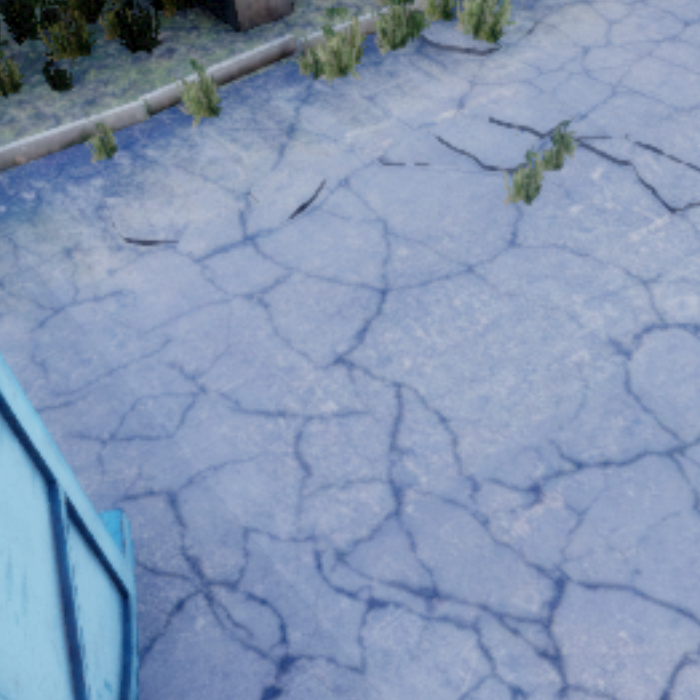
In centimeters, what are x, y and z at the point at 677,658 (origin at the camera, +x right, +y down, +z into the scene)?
(155, 145, 373)

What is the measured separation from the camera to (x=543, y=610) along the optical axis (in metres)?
3.98

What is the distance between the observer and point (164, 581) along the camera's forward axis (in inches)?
168

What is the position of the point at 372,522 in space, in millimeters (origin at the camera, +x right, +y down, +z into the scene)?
(126, 932, 4445)

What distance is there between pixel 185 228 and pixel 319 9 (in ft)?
11.1

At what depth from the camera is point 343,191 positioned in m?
6.64

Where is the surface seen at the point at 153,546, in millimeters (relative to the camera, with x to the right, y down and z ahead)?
(-1020, 1050, 4435)

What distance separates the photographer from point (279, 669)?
386 centimetres

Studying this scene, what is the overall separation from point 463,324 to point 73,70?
4.61 metres

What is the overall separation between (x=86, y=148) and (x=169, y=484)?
3.54 m

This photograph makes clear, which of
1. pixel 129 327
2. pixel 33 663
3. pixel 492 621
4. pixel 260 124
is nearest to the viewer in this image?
pixel 33 663

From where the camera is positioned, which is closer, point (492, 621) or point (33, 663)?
point (33, 663)

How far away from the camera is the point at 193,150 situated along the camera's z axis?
23.5 feet

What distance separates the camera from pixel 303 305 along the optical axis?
5.74 m

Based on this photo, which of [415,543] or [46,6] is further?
[46,6]

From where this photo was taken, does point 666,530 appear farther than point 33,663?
Yes

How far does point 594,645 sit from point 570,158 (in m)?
4.09

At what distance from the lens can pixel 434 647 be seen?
12.7 feet

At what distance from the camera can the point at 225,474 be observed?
4.76 meters

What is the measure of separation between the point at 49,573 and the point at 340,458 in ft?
6.52

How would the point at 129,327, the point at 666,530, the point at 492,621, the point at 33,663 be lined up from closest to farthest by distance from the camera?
the point at 33,663
the point at 492,621
the point at 666,530
the point at 129,327

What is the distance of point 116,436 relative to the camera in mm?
5020

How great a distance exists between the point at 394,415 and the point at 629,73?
14.1 ft
